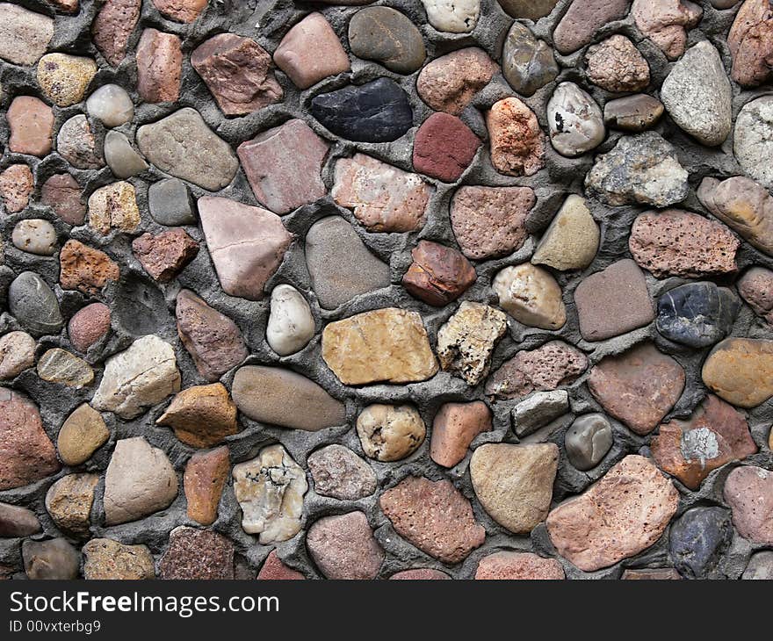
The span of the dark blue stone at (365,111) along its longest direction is 0.12 metres.
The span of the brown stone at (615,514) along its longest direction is 0.16 metres.
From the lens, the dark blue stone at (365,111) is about 1.56 metres away.
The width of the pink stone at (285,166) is 0.11 metres.
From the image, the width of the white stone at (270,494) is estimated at 0.08 metres.
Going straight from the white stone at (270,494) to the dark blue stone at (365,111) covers 0.48 metres.
